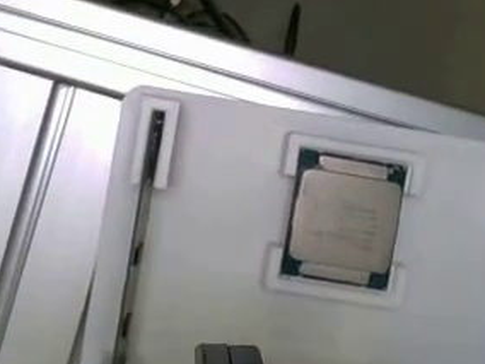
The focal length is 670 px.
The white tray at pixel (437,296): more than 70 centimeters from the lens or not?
No.
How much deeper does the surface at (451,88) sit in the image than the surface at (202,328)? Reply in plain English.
The gap is 88.8 centimeters.
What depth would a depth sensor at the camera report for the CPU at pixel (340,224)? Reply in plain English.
It's about 28.1 centimeters away.
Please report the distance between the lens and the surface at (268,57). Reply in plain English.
Maybe 29.5 centimeters.
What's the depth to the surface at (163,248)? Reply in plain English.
Depth: 28.7 centimeters.
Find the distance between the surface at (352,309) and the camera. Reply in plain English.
29.6 centimeters or so.
